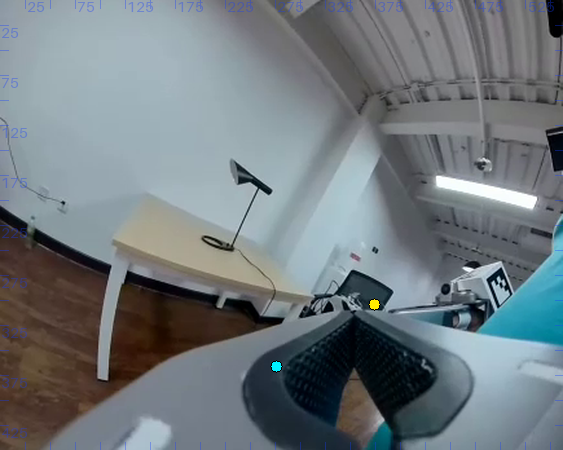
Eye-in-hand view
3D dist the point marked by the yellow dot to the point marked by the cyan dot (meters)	2.124
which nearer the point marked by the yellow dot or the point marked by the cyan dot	point marked by the cyan dot
